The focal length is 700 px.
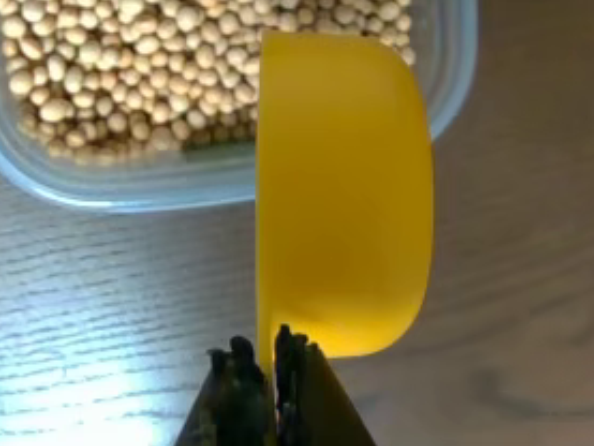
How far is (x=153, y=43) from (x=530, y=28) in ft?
0.566

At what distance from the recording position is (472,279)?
0.331m

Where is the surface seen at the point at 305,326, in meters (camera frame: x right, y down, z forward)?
(0.001, 0.016, 0.109)

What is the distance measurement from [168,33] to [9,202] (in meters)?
0.108

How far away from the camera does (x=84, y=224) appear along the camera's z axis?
0.284m

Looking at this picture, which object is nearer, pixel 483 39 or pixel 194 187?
pixel 194 187

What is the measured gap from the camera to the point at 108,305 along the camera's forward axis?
0.296 meters

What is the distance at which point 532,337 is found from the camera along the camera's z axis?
0.347 meters

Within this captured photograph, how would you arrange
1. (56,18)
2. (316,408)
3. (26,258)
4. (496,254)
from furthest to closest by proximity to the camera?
(496,254)
(26,258)
(56,18)
(316,408)

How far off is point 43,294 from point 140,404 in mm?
66

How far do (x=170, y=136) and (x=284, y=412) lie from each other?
164 millimetres

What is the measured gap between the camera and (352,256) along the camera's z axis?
10.8cm

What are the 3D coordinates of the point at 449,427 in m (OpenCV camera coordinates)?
(0.072, 0.097, 0.351)

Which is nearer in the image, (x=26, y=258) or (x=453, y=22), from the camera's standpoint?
(x=453, y=22)

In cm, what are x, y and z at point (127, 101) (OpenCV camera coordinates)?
(-5.7, -4.0, 22.6)

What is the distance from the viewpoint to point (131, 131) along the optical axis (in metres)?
0.229

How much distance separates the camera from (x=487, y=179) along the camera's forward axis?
318 millimetres

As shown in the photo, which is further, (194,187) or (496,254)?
(496,254)

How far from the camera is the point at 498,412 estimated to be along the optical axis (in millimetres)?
355

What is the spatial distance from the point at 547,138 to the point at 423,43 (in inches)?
4.44

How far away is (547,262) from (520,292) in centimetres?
1.9

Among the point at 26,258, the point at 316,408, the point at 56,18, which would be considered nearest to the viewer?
the point at 316,408

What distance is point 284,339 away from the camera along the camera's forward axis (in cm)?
9.2
